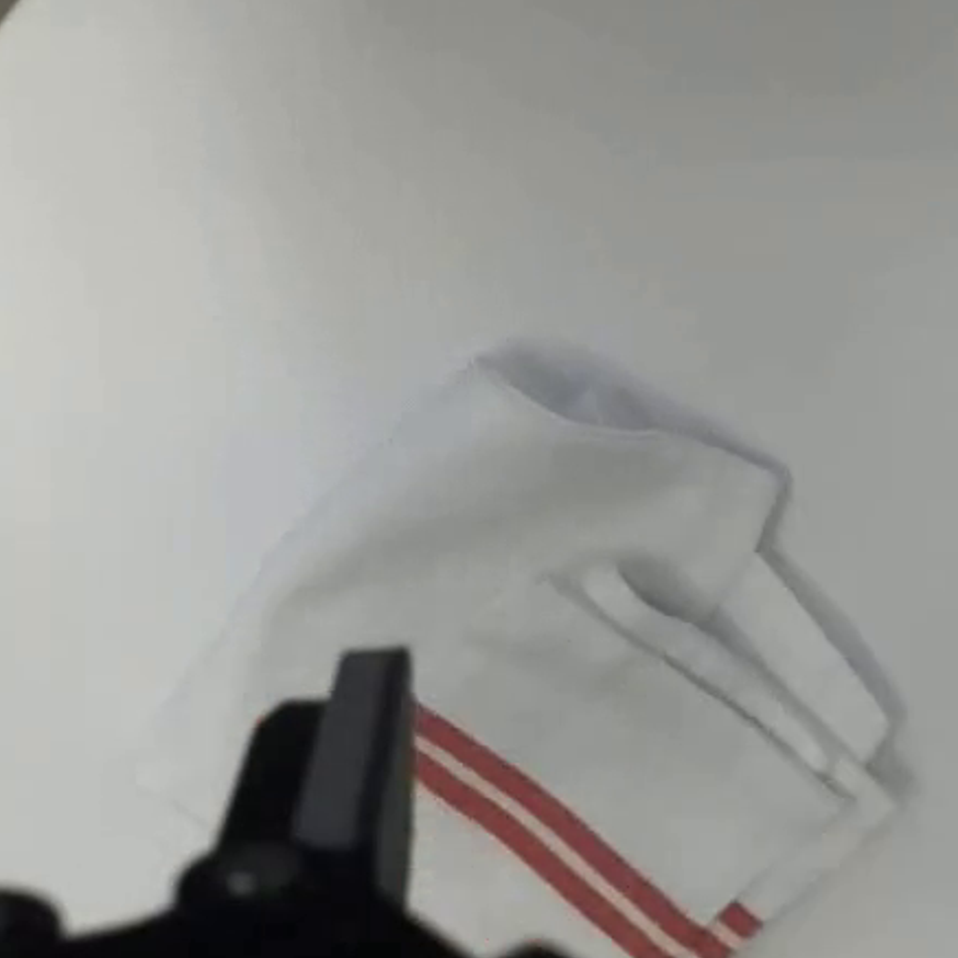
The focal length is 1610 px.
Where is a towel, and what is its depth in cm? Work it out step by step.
Pixel: (654, 724)
Endpoints: (294, 530), (840, 860)
Apparent span = √((840 - 294)² + (860 - 530)²) = 638 px
Actual span ≈ 22.1 cm
Distance from the camera = focal length × actual span / apparent span = 1610 × 22.1 / 638 = 55.8 cm
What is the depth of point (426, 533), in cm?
52.7
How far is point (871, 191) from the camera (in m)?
0.488
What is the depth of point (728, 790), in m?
0.550
